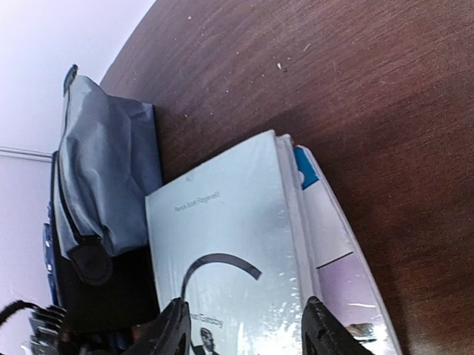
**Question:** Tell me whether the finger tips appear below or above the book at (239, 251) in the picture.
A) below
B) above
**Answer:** A)

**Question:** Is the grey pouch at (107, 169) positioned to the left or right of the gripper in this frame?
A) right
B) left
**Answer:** B)

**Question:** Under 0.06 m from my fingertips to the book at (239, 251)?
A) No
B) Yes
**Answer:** B)

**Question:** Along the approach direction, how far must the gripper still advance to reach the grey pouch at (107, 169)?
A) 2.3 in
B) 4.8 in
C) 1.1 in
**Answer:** B)

